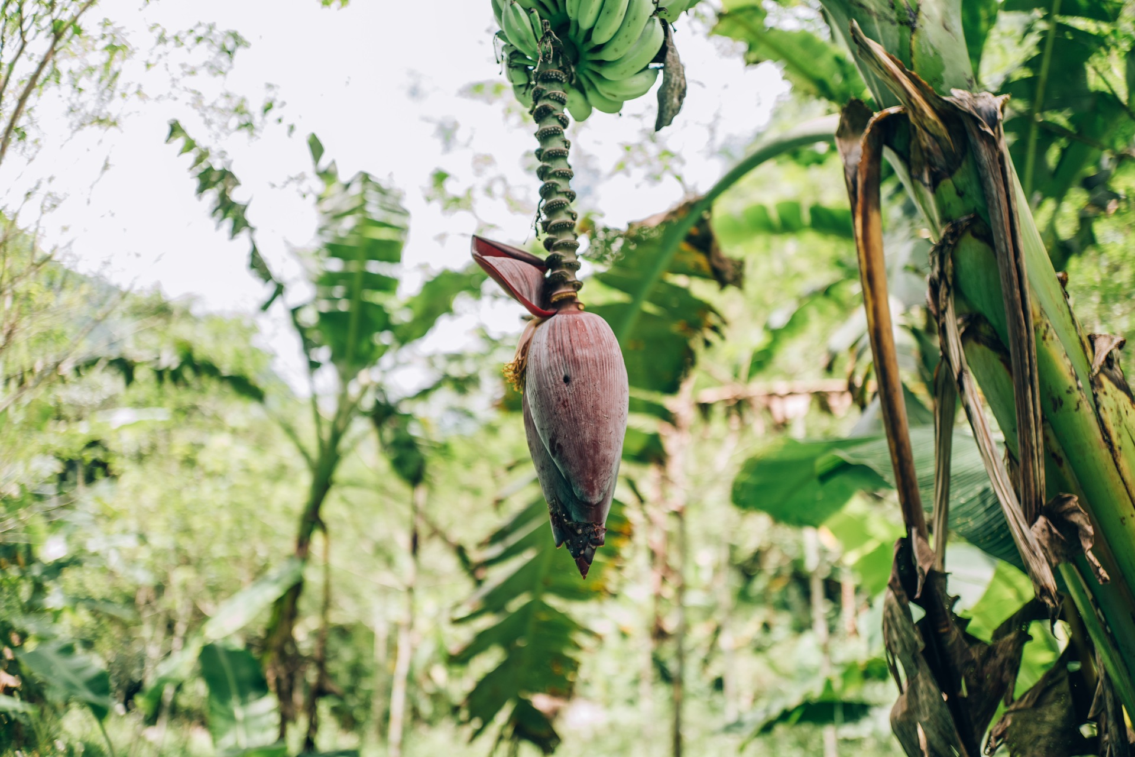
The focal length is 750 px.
What would you say the width of the unripe green banana @ (635, 54) is in m?
Around 0.03 m
Kindly provide the distance between the tree trunk @ (291, 598) and the tropical tree @ (341, 358). Measure in m.
Around 1.13 m
Measure longest side of the tree trunk @ (291, 598). Measure in m.
Around 1.38 m
